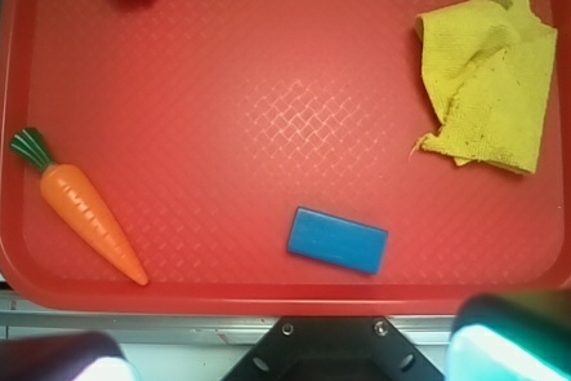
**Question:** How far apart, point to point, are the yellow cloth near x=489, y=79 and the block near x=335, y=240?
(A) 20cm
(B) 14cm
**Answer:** (B)

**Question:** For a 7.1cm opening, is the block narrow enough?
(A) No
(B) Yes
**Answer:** (B)

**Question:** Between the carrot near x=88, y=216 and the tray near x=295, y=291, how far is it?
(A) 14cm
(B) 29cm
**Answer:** (A)

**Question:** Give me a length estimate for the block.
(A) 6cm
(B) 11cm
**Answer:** (A)

